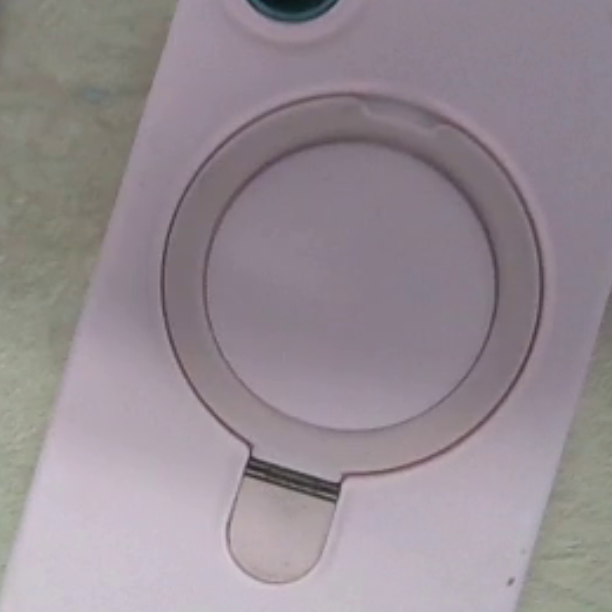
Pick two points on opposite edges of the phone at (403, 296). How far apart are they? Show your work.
Real span ≈ 7.4 cm
Opposite edges: (116, 211), (589, 352)
Span in pixels = √((589 - 116)² + (352 - 211)²) = 494 px
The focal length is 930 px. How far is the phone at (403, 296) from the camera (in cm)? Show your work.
Distance from the camera = focal length · real span / span in pixels = 930 · 7.4 / 494 = 13.9 cm
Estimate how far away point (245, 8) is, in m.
0.139
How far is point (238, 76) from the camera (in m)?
0.138
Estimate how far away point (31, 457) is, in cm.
15.0
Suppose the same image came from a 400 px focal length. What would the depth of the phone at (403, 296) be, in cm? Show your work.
Distance from the camera = focal length · real span / span in pixels = 400 · 7.4 / 494 = 6.0 cm
